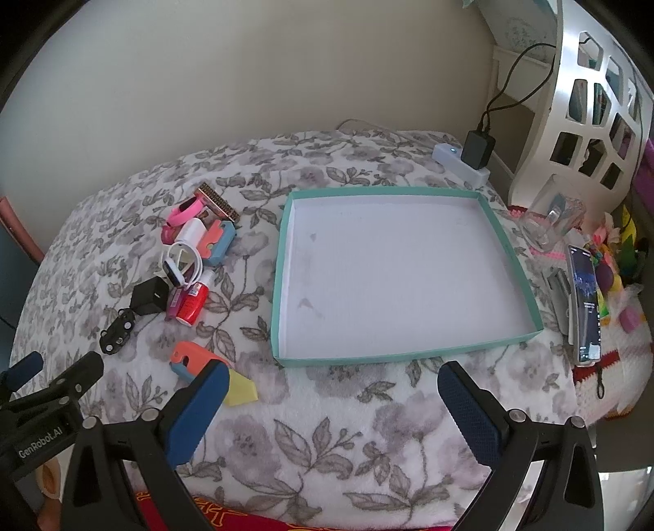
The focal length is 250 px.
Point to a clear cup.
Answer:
(552, 219)

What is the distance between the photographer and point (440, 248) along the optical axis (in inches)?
11.84

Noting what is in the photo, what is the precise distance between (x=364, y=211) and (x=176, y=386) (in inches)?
12.97

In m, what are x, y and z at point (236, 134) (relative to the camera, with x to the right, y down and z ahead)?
(-0.240, -0.387, 0.517)

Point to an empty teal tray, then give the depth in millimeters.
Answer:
(282, 262), 273 millimeters

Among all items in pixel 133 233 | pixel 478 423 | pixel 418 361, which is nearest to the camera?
pixel 478 423

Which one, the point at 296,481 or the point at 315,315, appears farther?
the point at 315,315

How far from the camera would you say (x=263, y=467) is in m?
0.18

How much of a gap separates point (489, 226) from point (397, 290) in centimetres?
18.8

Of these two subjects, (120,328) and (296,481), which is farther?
(120,328)

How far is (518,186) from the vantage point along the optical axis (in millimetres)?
333

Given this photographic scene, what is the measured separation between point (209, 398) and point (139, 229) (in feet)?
1.51

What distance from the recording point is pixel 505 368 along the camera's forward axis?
0.22 m

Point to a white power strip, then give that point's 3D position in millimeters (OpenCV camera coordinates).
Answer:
(462, 166), at (236, -220, 372)

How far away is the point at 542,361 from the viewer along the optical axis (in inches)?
8.37

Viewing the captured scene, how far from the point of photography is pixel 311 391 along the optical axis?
22.4 cm

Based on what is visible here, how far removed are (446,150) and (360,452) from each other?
496 mm

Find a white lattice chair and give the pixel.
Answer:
[593, 102]

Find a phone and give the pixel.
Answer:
(587,304)

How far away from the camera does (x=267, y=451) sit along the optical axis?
0.19m

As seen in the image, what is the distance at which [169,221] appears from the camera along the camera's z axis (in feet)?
0.99

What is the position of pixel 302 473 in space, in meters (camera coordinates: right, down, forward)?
(-0.027, 0.167, 0.181)
